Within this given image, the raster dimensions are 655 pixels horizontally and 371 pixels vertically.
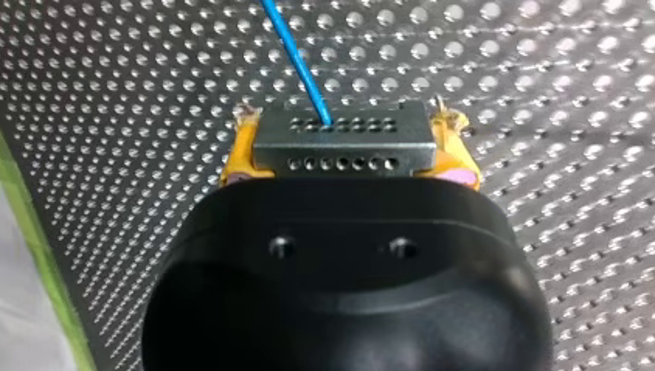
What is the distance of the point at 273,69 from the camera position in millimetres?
330

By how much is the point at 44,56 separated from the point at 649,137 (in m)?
0.46

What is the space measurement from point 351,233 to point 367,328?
1.8cm

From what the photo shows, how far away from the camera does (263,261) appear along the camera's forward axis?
75 mm

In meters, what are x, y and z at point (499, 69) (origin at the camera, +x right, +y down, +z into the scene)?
(0.101, -0.068, 0.275)

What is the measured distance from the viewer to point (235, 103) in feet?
1.17

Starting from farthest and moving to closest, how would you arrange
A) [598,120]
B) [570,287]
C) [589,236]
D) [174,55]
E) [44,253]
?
[44,253] → [174,55] → [570,287] → [589,236] → [598,120]

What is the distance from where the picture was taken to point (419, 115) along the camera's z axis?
13.1cm

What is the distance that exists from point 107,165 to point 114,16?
0.14m

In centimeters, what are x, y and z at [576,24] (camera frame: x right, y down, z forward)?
(13.3, -8.6, 25.1)

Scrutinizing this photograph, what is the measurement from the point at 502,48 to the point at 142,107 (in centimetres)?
28.6

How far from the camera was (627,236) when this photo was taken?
0.949 ft

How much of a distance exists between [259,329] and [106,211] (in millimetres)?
459

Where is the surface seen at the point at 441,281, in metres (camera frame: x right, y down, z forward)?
(0.018, 0.015, 0.072)

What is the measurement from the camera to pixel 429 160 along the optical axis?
12.1 cm

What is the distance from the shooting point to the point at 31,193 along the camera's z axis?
1.674 ft

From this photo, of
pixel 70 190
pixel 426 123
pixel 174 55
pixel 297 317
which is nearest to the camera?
pixel 297 317

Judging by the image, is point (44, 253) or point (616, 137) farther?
point (44, 253)

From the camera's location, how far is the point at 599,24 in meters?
0.25

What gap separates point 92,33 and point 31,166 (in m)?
0.19

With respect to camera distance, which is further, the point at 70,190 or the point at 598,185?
the point at 70,190

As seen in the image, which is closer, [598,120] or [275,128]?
[275,128]

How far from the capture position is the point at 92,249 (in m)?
0.51
